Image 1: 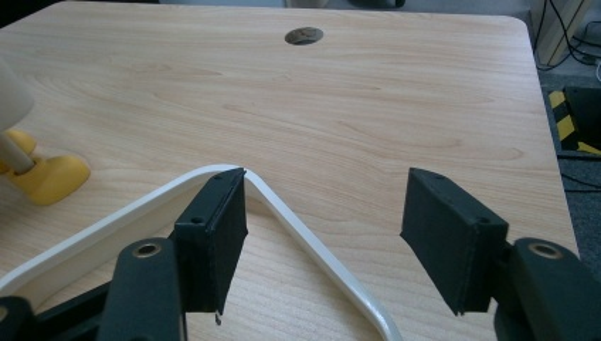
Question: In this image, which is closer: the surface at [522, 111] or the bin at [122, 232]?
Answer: The bin at [122, 232].

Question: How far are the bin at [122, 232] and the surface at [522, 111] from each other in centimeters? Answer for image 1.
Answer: 31.6 cm.

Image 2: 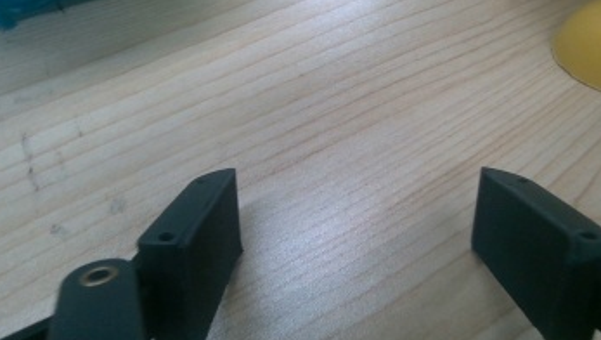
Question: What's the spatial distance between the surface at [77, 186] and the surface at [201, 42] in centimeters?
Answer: 6.6 cm.

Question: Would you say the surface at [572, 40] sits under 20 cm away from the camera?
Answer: Yes.

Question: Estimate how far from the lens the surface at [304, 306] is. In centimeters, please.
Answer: 9.9 cm.

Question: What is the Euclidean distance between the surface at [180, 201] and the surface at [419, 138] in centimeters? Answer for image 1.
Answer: 18.6 cm.

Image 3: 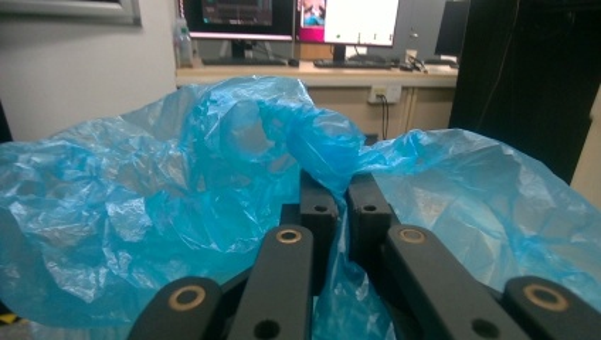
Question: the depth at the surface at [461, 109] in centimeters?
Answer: 147.6 cm.

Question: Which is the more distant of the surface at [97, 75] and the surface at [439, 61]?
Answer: The surface at [439, 61].

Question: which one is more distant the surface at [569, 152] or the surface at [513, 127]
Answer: The surface at [513, 127].

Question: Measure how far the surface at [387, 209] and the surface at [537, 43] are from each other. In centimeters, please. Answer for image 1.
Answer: 152.6 cm.

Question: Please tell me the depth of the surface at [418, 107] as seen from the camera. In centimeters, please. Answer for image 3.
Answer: 164.3 cm.

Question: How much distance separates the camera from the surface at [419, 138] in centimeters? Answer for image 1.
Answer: 24.7 cm.

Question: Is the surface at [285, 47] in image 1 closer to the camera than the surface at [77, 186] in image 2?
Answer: No.

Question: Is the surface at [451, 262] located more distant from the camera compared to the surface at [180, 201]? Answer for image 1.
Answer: No.

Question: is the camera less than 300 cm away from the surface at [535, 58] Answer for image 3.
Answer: Yes.

